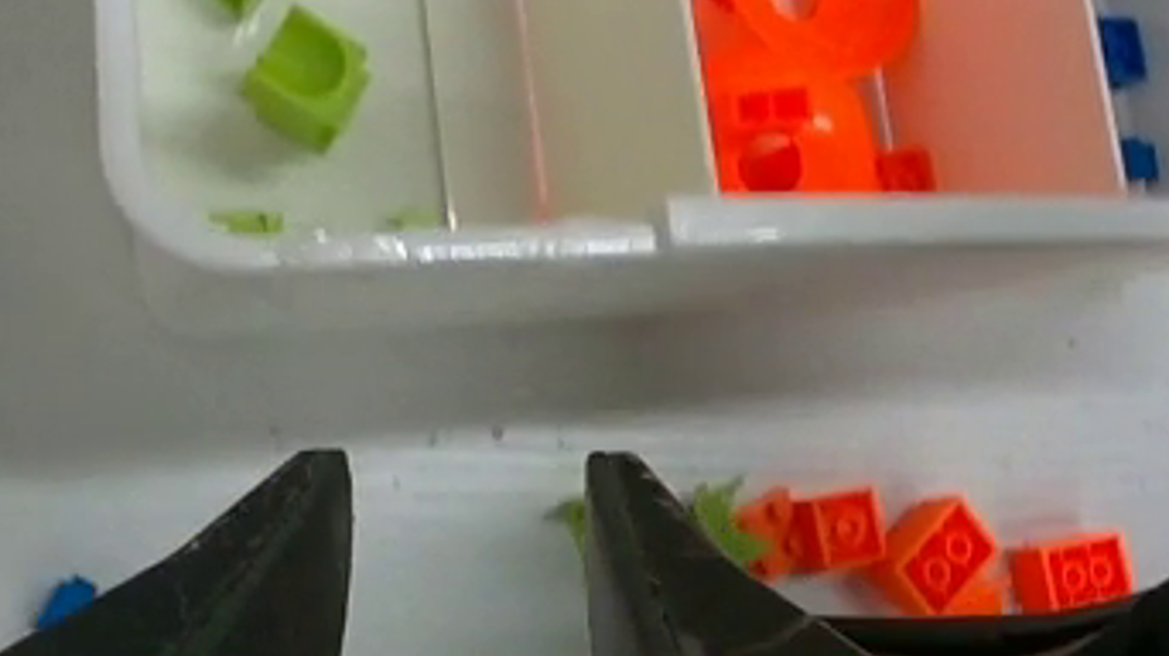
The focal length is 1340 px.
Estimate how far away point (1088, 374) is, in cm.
32.0
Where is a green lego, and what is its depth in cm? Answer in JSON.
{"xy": [305, 83], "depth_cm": 23.5}
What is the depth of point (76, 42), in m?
0.246
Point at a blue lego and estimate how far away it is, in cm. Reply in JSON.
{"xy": [1133, 49], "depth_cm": 32.7}
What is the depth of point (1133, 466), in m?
0.320
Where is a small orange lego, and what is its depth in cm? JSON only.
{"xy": [1071, 572], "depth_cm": 29.6}
